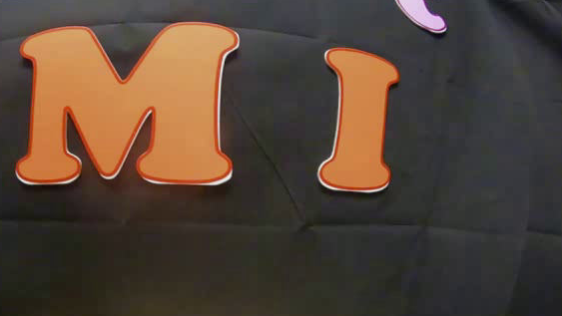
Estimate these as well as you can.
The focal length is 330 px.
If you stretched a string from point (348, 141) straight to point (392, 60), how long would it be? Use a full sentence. A straight line from point (348, 141) to point (392, 60) would be 29.0 cm long.
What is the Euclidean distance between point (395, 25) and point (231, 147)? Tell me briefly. Straight-line distance, point (395, 25) to point (231, 147): 60.1 cm.
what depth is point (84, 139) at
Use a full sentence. The estimated depth of point (84, 139) from the camera is 49.6 cm.
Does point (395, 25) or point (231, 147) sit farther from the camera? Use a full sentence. From the camera's viewpoint, the farther of point (395, 25) and point (231, 147) is point (395, 25).
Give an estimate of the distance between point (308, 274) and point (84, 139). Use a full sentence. Point (308, 274) and point (84, 139) sit about 56.2 cm from each other.
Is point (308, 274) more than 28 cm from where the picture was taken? yes
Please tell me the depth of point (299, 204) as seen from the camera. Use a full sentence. The distance between the lens and point (299, 204) is 66.1 cm.
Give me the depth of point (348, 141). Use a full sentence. From the lens, point (348, 141) is about 69.5 cm away.
